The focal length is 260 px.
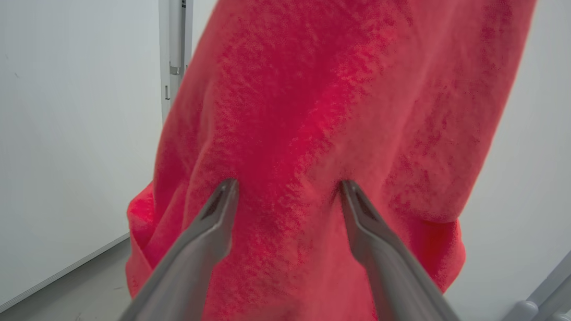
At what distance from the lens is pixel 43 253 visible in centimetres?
49.6

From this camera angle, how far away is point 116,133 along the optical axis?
0.56 meters

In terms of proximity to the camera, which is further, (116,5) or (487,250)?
(487,250)

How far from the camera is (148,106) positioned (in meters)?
0.61

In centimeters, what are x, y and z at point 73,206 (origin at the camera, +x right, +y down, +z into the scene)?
(-45.5, 9.9, 52.4)

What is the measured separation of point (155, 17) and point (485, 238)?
845 millimetres

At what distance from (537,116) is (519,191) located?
0.14 meters

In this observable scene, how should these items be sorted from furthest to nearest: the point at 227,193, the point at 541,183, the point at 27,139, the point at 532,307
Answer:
1. the point at 532,307
2. the point at 541,183
3. the point at 27,139
4. the point at 227,193

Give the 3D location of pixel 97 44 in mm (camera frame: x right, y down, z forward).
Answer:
(-351, -218, 461)

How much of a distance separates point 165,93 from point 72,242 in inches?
15.95

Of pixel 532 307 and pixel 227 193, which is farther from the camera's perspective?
pixel 532 307

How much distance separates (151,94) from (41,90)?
0.714ft

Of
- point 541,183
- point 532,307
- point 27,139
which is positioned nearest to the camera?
point 27,139

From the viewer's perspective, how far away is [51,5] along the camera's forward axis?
380 mm

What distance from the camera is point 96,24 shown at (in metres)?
0.45

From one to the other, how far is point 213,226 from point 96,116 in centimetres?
56.7

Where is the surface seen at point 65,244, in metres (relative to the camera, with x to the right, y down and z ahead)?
(-0.486, 0.186, 0.535)

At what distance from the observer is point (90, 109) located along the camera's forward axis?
0.49 metres

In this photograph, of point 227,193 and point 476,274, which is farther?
point 476,274

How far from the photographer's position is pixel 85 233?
56.7cm

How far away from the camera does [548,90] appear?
416mm

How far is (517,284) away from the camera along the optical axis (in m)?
0.52

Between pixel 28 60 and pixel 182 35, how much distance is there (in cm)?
34.8
